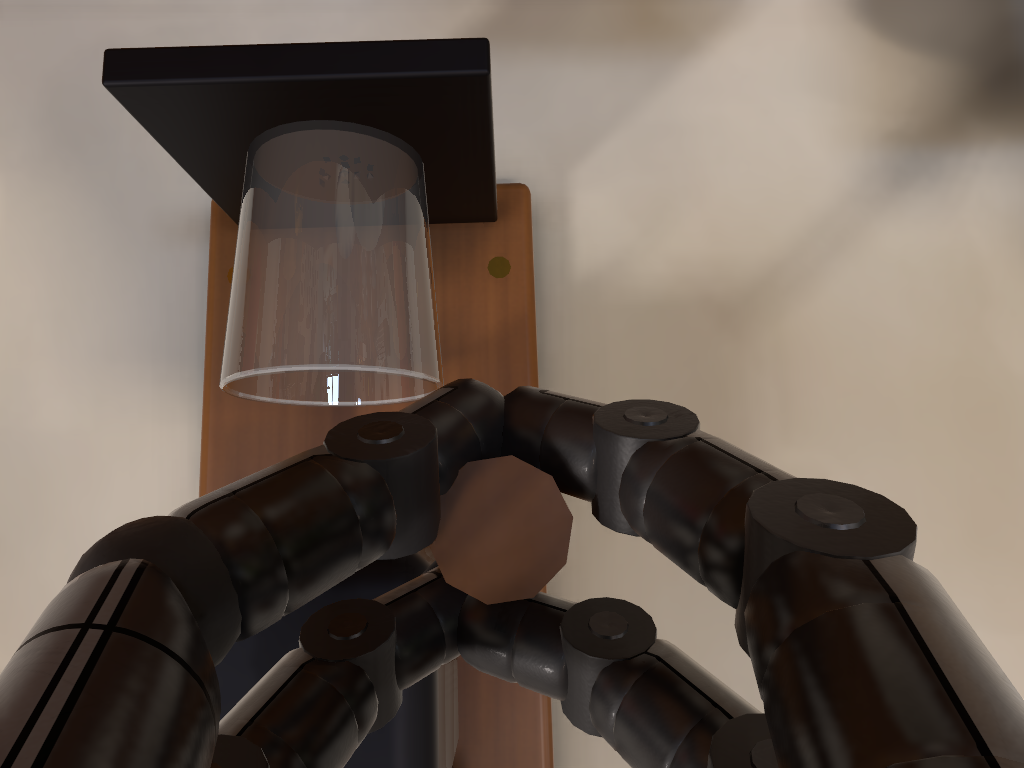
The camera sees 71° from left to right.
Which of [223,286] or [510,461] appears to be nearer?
[510,461]

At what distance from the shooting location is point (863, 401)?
31.2cm

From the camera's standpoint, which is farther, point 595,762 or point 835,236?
point 835,236

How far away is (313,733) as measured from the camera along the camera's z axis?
0.103 meters

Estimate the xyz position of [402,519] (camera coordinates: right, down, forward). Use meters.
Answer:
(-0.015, 0.019, 0.100)

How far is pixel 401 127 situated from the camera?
9.00 inches

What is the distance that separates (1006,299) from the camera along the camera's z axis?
1.051 ft

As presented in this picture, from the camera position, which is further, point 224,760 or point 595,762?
point 595,762

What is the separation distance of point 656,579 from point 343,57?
226mm

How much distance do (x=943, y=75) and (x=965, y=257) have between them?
0.090 m

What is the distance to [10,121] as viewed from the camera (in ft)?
1.099

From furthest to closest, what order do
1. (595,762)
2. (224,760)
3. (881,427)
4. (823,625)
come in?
(881,427)
(595,762)
(224,760)
(823,625)

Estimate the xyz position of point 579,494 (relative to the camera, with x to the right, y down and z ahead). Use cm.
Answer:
(1.1, 1.7, 11.3)

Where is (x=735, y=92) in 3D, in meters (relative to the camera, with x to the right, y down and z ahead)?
(0.105, -0.137, 0.338)

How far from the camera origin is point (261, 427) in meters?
0.292

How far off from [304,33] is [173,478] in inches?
8.51

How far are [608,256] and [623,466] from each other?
0.761ft

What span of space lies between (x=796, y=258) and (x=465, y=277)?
0.492ft

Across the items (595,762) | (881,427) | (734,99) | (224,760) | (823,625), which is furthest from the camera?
(734,99)

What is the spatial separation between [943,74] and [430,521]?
1.183 feet

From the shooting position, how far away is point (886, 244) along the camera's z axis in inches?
12.78

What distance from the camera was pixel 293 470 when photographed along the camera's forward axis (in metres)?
0.092

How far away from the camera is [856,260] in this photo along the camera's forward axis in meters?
0.323
